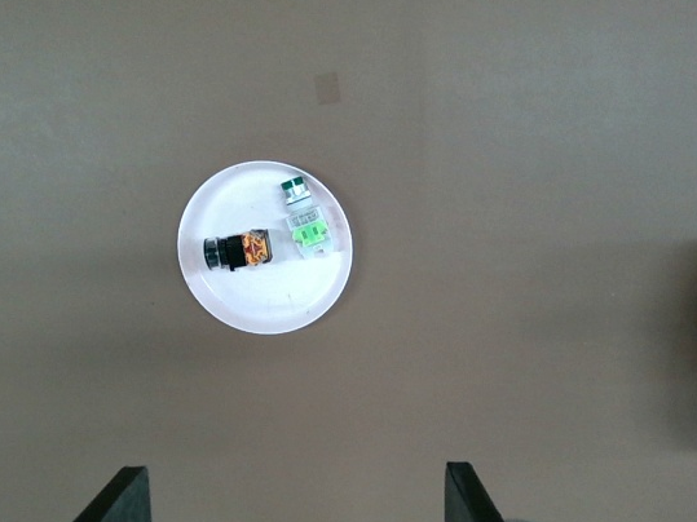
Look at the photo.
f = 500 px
* **the point at (18, 504) depth (cm):** 60.0
* **point-to-point distance the point at (180, 155)–the point at (18, 504) (cm):** 48.8
* **the point at (194, 451) camera distance (cm):** 58.8
* **the point at (422, 353) distance from lens (cm):** 56.8
* **the point at (180, 155) depth value (cm):** 52.7
* **3D dist the point at (57, 119) to the point at (422, 353) (cm):** 46.6
